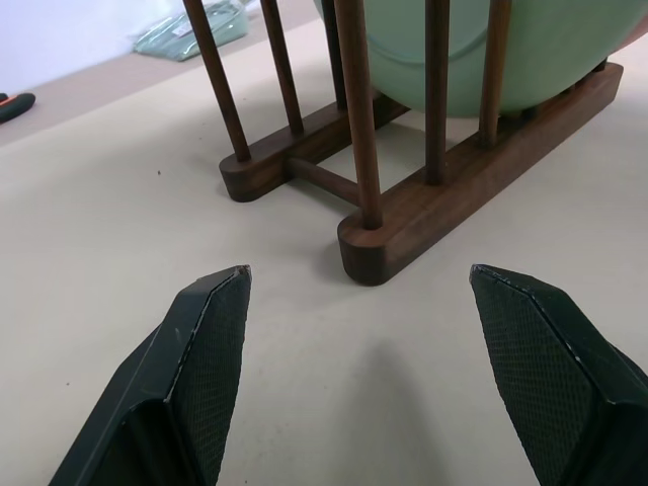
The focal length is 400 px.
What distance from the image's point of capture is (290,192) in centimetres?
22.7

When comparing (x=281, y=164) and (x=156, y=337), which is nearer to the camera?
(x=156, y=337)

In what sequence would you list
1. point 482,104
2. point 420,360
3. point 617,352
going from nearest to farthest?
point 617,352 → point 420,360 → point 482,104

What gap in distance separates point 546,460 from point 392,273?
0.316 feet

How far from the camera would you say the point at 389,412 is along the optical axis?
0.393 ft

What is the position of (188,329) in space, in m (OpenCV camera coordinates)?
(-0.023, 0.014, 0.068)

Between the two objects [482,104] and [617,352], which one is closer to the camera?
[617,352]

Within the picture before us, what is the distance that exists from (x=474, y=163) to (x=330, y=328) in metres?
0.103

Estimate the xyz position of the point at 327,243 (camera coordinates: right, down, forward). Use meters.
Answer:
(0.001, -0.001, 0.188)

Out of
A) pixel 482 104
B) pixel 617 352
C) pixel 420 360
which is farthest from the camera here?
pixel 482 104

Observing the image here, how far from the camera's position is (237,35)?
20.34 inches

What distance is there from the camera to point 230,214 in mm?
219

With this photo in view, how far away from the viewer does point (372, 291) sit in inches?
6.33

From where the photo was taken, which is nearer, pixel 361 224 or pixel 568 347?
pixel 568 347

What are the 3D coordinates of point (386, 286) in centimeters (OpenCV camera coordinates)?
(2.4, 1.6, 16.2)

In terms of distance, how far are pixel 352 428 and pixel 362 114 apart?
0.323 feet

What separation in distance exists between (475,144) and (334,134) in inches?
3.43

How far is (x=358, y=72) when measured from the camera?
12.5cm

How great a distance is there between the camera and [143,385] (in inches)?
2.36

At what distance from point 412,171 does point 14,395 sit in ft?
0.664

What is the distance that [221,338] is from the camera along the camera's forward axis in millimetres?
80

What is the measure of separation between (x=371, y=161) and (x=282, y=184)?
0.327ft

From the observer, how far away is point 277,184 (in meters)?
0.233
